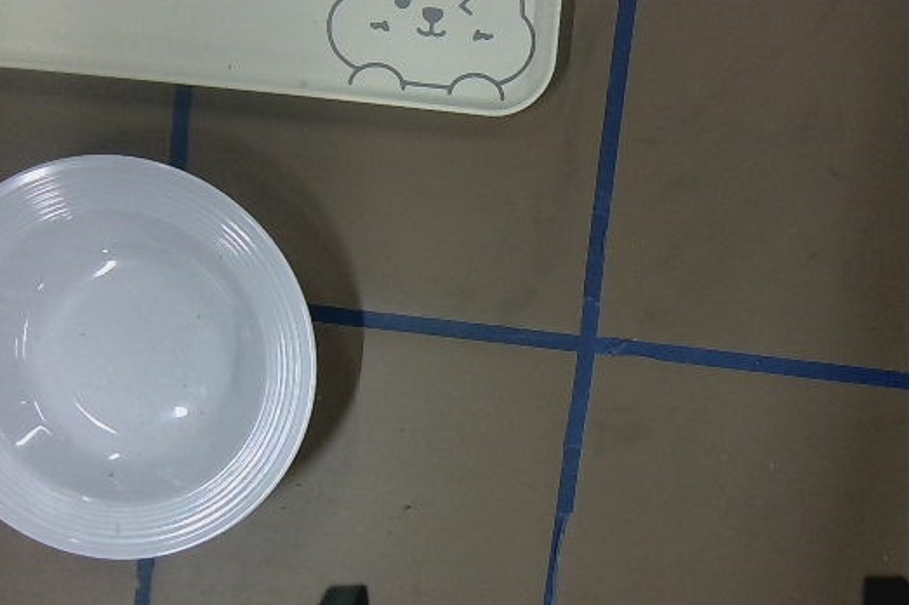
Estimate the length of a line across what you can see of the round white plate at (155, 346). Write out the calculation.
True size ~ 21.8 cm
Opposite edges: (153, 162), (153, 555)
Size in the image = 555 - 162 = 393 px
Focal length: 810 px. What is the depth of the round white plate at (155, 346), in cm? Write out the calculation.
Distance = focal length * true size / size in the image = 810 * 21.8 / 393 = 44.9 cm
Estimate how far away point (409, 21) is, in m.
0.451
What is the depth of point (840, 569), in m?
0.485
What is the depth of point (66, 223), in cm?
44.0
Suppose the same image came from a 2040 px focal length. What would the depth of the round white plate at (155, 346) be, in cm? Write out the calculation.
Distance = focal length * true size / size in the image = 2040 * 21.8 / 393 = 113.2 cm
